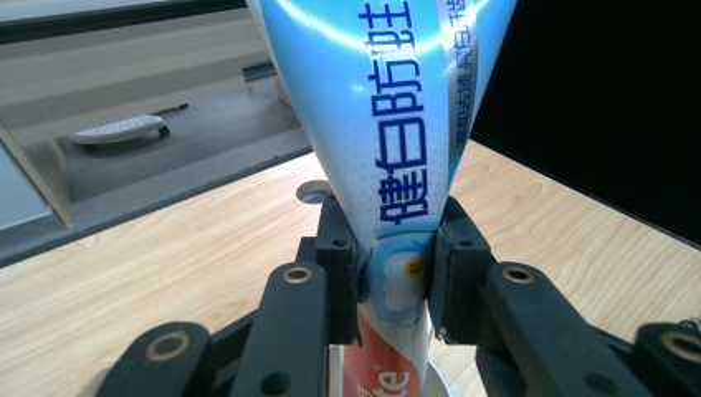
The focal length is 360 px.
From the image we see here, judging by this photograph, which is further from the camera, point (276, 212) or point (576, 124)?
point (576, 124)

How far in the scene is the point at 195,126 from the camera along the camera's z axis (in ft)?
6.67

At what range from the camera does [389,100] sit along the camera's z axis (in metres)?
0.07

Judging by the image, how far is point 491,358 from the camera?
7.2 centimetres

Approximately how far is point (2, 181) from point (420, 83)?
65.92 inches

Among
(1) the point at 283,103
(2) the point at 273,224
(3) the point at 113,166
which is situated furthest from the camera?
(1) the point at 283,103

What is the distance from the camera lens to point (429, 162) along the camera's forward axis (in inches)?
3.08

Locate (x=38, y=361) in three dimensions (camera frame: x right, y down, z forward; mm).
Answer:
(-251, 131, 287)

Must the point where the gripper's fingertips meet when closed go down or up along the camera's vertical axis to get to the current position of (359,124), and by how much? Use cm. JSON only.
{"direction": "up", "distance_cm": 2.3}

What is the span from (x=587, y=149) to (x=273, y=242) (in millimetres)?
893

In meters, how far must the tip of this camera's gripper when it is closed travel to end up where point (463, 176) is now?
0.38

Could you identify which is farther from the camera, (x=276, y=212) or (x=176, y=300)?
(x=276, y=212)

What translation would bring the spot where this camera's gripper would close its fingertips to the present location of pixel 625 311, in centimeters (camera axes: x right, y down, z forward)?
(22.2, 8.8, 18.6)

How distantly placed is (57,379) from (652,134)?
42.38 inches

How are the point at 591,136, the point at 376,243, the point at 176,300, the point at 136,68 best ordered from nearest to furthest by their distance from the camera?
1. the point at 376,243
2. the point at 176,300
3. the point at 591,136
4. the point at 136,68

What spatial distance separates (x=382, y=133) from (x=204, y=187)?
1.63 meters

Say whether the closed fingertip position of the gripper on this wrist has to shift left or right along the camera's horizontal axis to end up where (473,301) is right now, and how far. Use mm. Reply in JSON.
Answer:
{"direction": "right", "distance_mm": 18}

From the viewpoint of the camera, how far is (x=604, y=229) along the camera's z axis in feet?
1.24

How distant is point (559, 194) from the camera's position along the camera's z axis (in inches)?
16.76

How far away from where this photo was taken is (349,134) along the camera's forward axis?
7.5 centimetres

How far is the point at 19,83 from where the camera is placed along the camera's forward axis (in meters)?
1.12

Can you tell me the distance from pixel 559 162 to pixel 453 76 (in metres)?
1.08

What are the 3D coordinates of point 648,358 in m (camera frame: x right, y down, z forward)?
(0.047, 0.025, 0.056)

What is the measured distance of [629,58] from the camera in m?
0.76

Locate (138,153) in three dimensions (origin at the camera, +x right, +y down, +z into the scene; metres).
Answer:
(-1.089, -0.234, 1.827)

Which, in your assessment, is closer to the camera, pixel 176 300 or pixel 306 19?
pixel 306 19

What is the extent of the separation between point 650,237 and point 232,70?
58.23 inches
